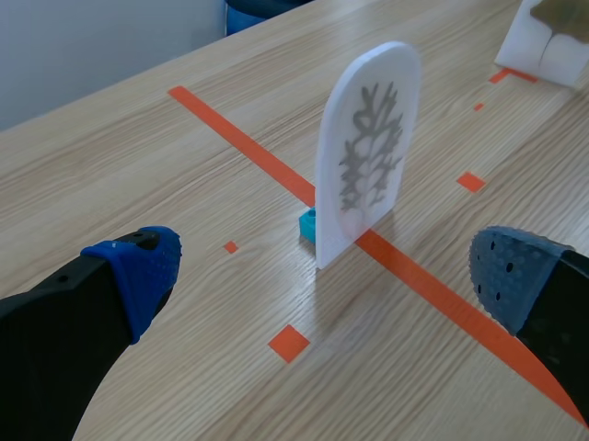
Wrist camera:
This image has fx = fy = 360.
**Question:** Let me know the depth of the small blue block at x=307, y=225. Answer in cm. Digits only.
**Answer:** 28.1

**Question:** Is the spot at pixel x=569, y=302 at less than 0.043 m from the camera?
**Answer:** nope

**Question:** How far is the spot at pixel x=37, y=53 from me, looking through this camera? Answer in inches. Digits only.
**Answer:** 40.5

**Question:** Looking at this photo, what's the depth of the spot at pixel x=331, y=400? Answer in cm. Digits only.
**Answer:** 21.8

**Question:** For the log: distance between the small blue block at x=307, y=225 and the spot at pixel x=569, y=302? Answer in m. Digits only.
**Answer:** 0.210

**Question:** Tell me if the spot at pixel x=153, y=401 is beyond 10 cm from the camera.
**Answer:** yep

